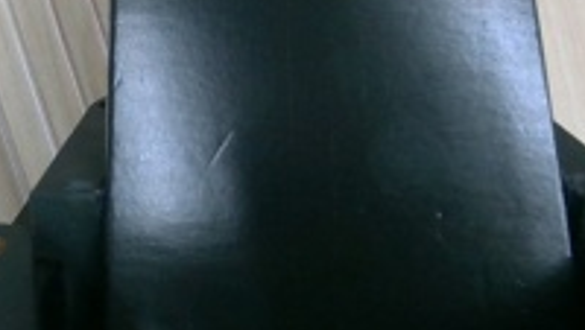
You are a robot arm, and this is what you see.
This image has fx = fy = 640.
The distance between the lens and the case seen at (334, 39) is 3.0 in.
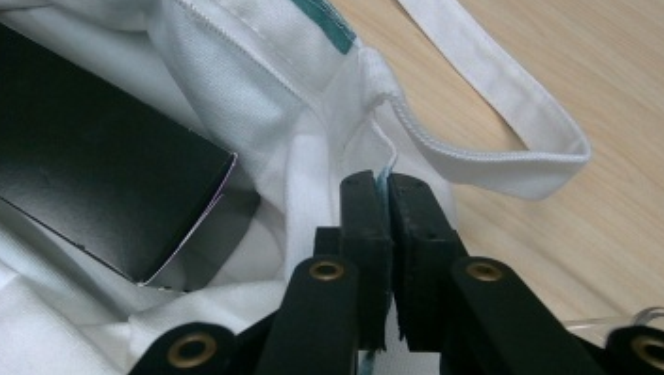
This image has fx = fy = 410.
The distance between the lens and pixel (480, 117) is 8.3 in.
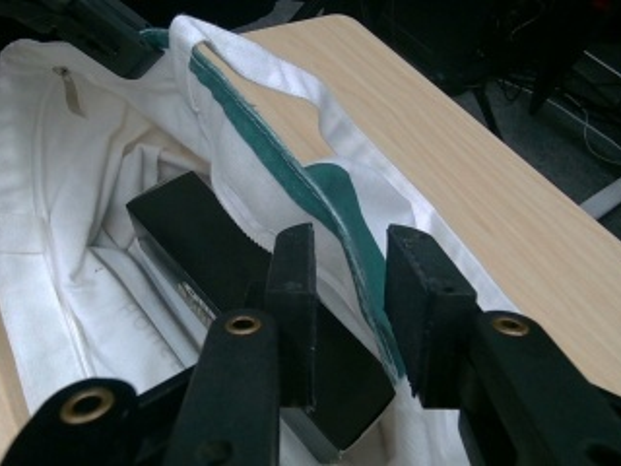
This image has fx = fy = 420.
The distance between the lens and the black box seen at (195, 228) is 9.9 in.
